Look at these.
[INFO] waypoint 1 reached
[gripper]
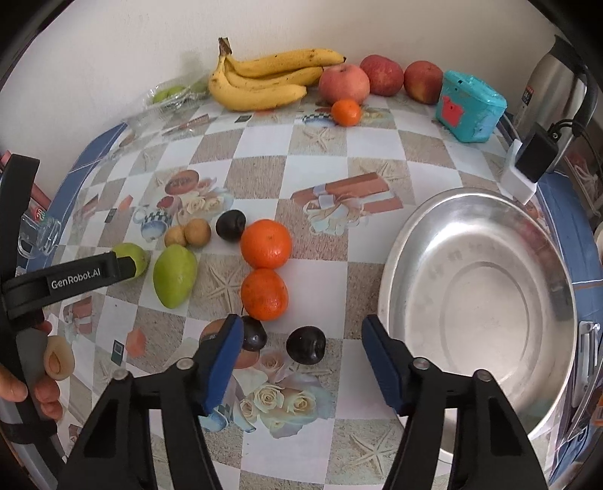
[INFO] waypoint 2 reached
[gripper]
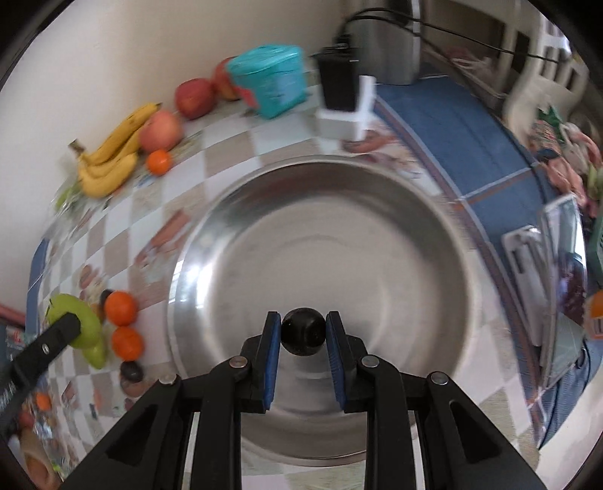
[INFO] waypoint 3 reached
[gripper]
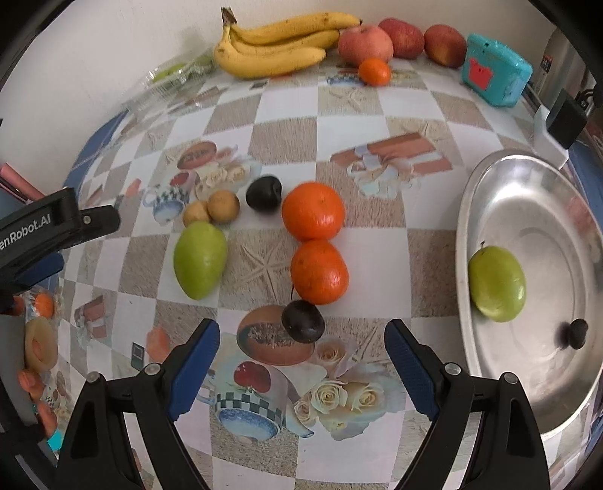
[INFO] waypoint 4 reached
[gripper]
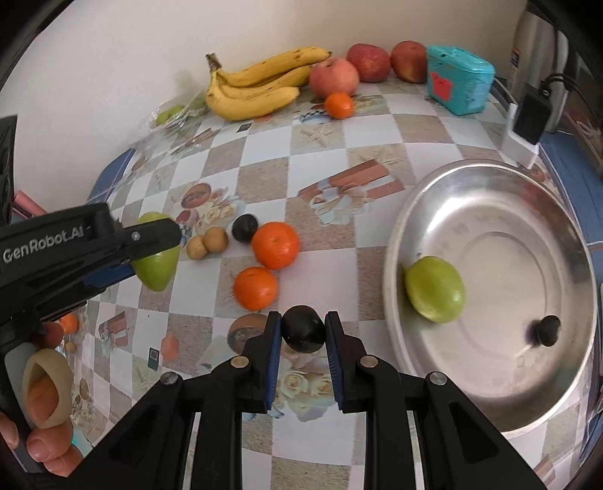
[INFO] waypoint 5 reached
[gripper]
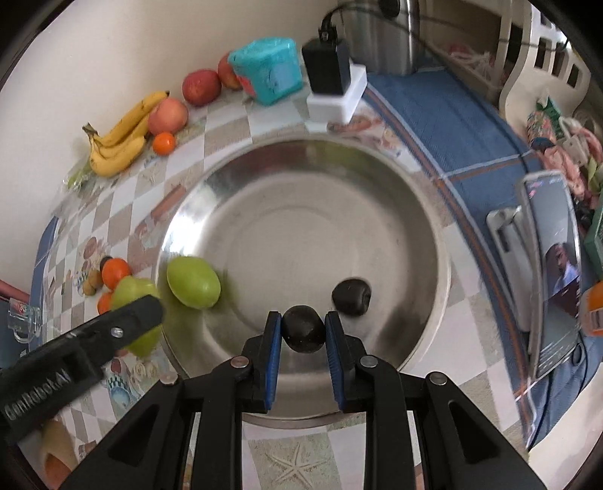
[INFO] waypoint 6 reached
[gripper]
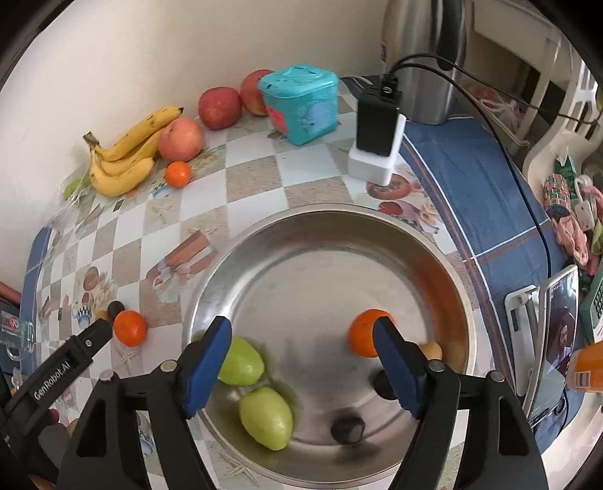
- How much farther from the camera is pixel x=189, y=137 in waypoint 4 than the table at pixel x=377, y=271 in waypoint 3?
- 21.5 centimeters
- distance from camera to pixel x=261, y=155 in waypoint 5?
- 20.0 centimeters
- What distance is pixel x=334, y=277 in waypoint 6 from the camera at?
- 20.1 centimeters
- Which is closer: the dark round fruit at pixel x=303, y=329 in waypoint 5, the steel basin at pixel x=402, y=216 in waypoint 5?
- the dark round fruit
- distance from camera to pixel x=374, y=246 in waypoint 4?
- 18.6 centimeters
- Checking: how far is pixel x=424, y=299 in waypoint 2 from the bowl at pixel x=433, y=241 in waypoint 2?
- 4.4 centimeters
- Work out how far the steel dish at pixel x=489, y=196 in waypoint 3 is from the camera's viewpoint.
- 12.9 centimeters
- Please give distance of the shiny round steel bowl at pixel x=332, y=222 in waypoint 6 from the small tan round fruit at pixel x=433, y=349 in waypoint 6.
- 13.5 centimeters
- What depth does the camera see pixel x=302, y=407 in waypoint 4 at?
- 15.3 centimeters
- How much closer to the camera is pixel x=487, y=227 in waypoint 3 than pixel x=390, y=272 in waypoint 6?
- 6.1 centimeters
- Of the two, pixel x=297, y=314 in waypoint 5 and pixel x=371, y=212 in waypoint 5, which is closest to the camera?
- pixel x=297, y=314 in waypoint 5
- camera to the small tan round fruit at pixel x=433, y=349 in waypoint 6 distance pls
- 14.7 centimeters
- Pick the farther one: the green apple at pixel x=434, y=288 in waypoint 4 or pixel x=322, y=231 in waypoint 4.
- pixel x=322, y=231 in waypoint 4
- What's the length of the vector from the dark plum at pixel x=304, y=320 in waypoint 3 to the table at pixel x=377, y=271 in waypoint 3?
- 5.8 centimeters
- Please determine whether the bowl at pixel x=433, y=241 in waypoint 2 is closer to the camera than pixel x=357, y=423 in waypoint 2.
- no
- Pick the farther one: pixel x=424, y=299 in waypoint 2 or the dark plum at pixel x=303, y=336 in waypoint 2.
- pixel x=424, y=299 in waypoint 2
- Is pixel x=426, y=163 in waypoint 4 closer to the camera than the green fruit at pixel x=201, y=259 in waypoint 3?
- no
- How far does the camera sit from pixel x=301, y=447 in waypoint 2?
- 11.7 centimeters
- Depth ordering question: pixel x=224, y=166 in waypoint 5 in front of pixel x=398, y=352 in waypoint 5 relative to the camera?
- no
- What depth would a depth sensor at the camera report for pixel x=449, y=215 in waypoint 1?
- 16.8 centimeters
